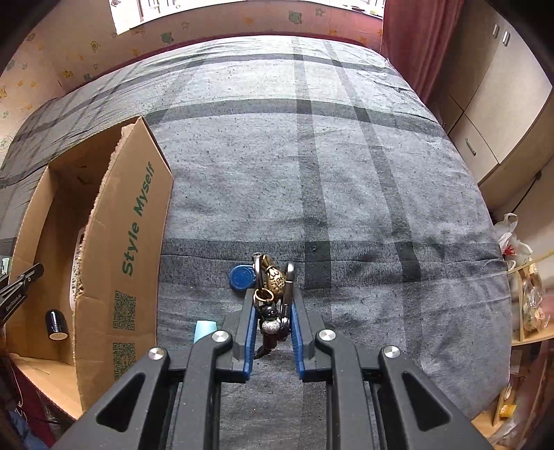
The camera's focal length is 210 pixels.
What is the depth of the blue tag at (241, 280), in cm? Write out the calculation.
Physical span ≈ 2.7 cm
Opposite edges: (241, 264), (241, 290)
Span in the image = 290 - 264 = 26 px
Distance from the camera = focal length · physical span / span in the image = 210 · 2.7 / 26 = 21.8 cm
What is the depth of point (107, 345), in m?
0.11
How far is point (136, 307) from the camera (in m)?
0.16
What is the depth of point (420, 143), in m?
0.31
